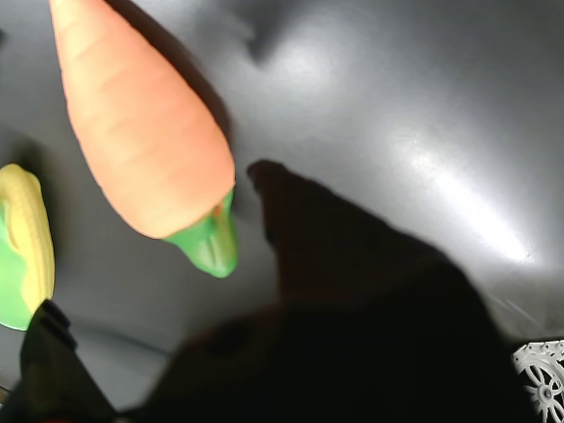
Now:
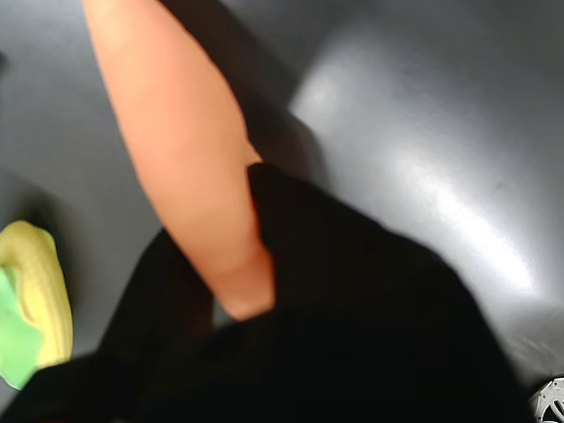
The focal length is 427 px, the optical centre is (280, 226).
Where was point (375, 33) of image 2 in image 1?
out of view
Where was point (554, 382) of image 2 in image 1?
[529, 345]
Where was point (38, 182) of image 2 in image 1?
[29, 133]
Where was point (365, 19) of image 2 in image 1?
out of view
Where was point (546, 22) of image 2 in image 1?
out of view
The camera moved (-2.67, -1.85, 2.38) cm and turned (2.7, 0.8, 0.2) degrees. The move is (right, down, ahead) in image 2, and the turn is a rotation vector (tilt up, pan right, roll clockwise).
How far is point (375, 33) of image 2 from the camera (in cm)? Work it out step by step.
Match in image 1: out of view, so can't triangulate
Estimated depth ≈ 11.2 cm
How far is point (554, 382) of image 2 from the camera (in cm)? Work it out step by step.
Match in image 1: (529, 345)
Lens distortion: too large to triangulate
Estimated depth ≈ 29.9 cm
